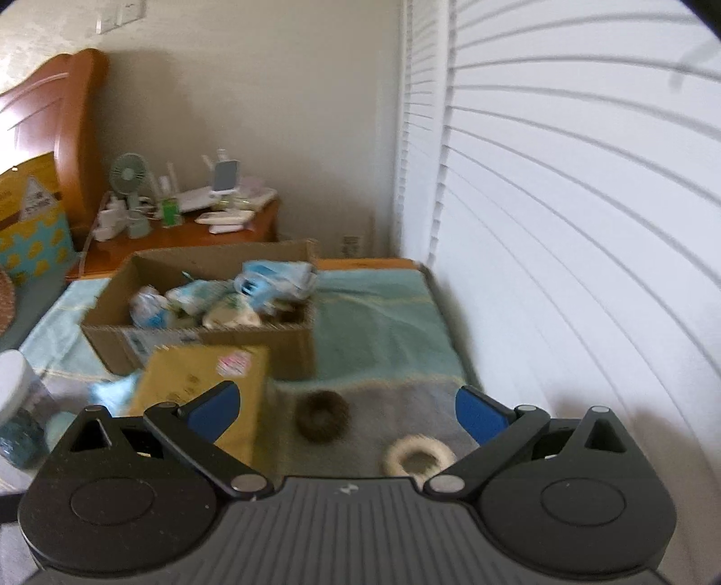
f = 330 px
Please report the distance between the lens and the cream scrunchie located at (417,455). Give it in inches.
8.6
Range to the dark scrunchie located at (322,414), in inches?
9.7
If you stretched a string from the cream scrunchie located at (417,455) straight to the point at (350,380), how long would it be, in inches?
3.6
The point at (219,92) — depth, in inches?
28.6
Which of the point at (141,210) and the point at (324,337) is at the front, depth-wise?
point at (324,337)
